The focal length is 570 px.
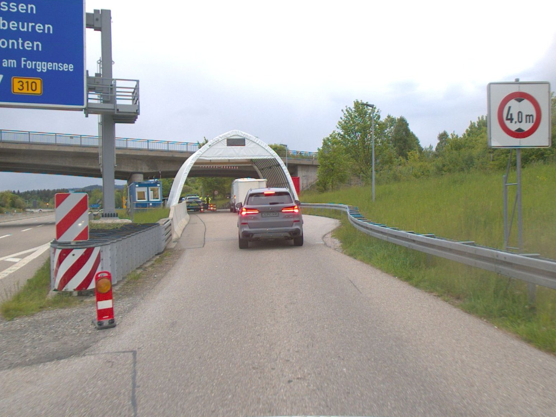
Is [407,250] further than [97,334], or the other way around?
[407,250]

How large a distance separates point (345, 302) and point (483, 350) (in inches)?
121

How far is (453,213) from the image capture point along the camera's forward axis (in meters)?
15.8

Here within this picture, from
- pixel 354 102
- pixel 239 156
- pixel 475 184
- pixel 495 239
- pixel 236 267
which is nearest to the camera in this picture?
pixel 495 239

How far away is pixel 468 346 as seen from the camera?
570 centimetres

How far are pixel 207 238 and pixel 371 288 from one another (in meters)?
13.6

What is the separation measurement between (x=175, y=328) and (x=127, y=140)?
57584 millimetres

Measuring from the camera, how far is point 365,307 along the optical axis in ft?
26.5

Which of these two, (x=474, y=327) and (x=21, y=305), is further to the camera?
(x=21, y=305)

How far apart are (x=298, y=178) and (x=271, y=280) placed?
226 feet

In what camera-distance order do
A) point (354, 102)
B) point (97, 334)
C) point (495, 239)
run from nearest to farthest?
point (97, 334)
point (495, 239)
point (354, 102)

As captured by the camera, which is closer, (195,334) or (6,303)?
(195,334)

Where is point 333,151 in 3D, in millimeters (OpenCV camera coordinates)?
(5793, -5717, 59870)

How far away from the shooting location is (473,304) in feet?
25.0

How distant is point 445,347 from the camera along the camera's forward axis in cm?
577

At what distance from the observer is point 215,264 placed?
14039mm

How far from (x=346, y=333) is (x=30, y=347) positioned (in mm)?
3669

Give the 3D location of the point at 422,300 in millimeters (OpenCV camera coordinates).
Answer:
(2108, 1282, 8286)

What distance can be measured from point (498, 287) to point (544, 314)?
1.57m

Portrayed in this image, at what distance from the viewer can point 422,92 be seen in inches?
368

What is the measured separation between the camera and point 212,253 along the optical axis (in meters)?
16.9

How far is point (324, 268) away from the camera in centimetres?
1254

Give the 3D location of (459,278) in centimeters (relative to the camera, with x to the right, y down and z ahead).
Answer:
(290, 106, 907)
